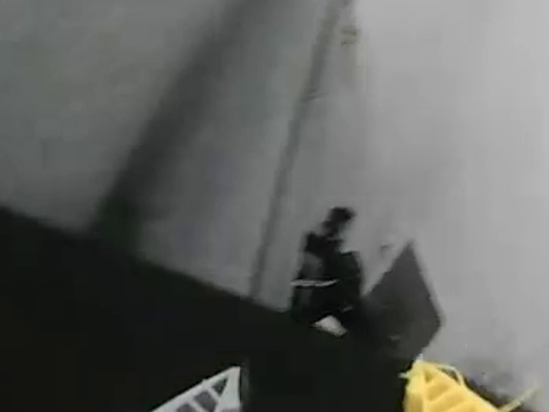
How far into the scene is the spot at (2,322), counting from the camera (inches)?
Around 17.3 in.
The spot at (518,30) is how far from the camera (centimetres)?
142.3 cm, roughly.
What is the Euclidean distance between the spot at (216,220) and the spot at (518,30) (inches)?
I get 37.9 in.
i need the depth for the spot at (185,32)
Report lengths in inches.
Roughly 24.4 in from the viewpoint.
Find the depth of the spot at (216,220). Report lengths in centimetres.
About 72.6 cm from the camera.
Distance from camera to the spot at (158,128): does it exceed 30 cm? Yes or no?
yes
